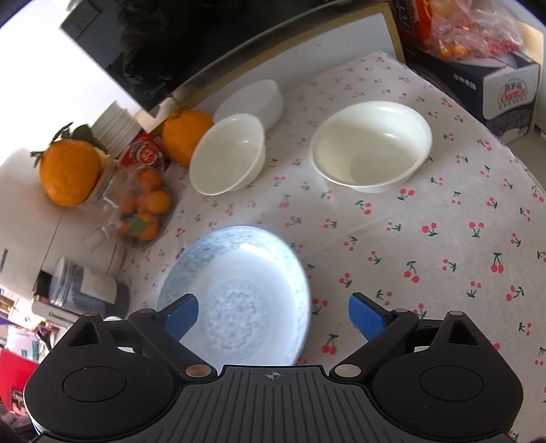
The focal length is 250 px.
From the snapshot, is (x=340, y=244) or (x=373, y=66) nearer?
(x=340, y=244)

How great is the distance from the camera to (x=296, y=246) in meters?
0.235

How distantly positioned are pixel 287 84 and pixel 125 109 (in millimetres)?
278

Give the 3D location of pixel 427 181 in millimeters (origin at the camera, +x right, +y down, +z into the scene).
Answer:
(139, -49, 198)

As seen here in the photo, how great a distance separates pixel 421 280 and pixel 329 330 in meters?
0.080

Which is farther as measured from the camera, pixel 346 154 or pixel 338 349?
pixel 346 154

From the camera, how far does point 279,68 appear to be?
1.180 feet

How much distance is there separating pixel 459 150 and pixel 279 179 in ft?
0.655

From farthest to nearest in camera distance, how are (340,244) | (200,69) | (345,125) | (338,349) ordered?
(200,69)
(345,125)
(340,244)
(338,349)

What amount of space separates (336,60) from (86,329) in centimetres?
47.6

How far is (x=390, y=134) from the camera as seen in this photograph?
22.2cm

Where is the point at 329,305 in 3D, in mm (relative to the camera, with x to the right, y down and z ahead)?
(44, 56, 194)

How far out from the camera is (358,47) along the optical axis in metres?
0.338

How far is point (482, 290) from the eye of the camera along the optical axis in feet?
0.447

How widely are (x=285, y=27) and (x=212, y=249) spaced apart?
0.401 meters

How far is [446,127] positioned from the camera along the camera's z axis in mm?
206

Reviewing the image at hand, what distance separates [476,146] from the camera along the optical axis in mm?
180

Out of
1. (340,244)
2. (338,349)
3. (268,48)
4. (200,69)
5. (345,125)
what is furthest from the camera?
(268,48)

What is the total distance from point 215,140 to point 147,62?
16.6cm

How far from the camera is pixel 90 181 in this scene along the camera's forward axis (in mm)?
264

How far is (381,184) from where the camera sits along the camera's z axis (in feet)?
0.580

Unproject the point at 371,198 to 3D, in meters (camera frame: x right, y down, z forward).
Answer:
(0.089, -0.033, 0.220)
